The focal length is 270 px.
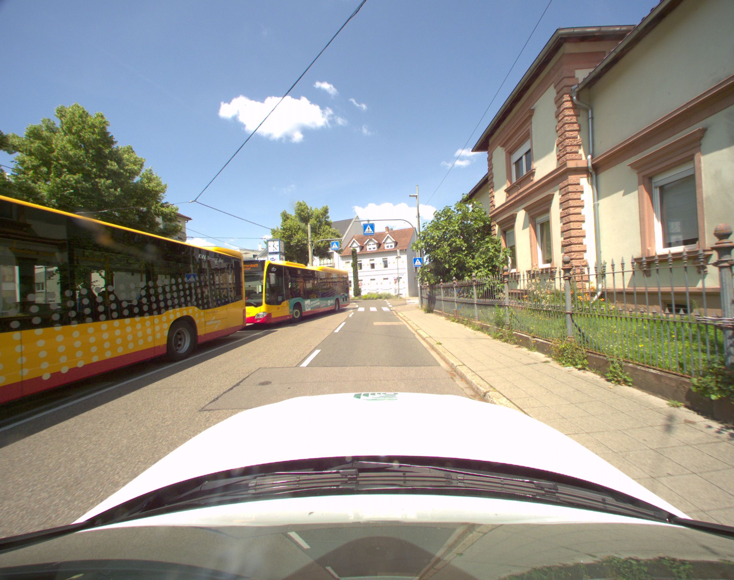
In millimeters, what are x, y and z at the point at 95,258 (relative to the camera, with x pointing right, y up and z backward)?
(-6517, 704, -6480)

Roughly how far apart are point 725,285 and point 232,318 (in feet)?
32.9

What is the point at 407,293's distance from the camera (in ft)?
158

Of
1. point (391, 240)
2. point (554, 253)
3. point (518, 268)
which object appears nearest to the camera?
point (554, 253)

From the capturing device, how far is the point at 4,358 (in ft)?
11.0

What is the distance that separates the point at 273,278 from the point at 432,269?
7731 millimetres

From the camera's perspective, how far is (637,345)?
4379 mm

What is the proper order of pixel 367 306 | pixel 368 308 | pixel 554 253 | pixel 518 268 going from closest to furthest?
pixel 554 253 < pixel 518 268 < pixel 368 308 < pixel 367 306

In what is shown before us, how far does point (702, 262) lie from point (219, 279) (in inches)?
405

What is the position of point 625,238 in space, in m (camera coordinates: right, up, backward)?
(7.15, 1.40, -7.75)

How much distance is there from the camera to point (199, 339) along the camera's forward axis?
7.12 m

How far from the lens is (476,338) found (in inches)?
282

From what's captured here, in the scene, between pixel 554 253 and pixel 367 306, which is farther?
pixel 367 306

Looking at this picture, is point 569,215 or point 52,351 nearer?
point 52,351

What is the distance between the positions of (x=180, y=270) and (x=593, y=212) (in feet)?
43.9

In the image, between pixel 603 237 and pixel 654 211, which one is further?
pixel 603 237

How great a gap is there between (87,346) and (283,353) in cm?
338

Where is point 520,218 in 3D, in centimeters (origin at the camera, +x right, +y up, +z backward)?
(628, 294, -1165)

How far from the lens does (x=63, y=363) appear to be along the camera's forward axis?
3964 mm

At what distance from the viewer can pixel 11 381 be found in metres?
3.40

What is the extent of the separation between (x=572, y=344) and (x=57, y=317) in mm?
7743

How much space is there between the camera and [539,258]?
10.8m

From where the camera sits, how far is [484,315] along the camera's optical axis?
311 inches
